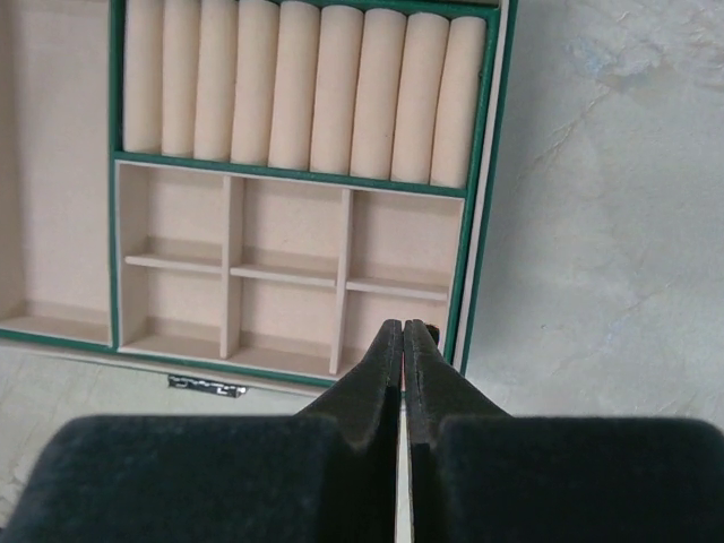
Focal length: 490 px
**How far is the spot at 697,157 from me, looking through this camera (cm)?**
21.9 cm

**Given the spot at 51,363 and the spot at 603,27, return the one farther from the camera.**
the spot at 51,363

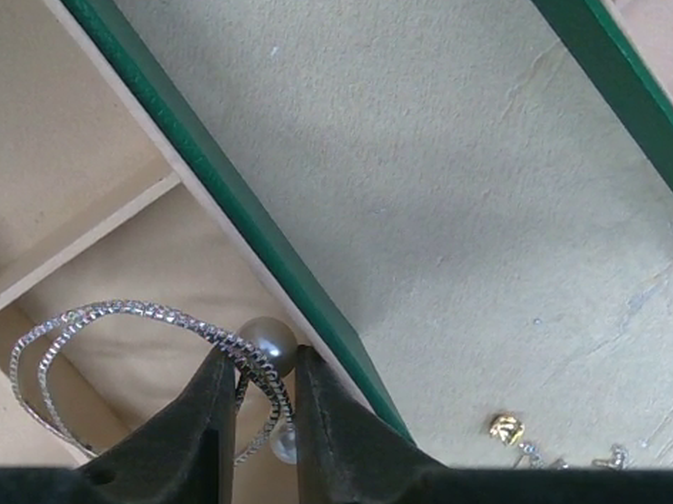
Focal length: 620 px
**How far is the spot at 546,434 from me, looking through this camera (cm)?**
23.7 cm

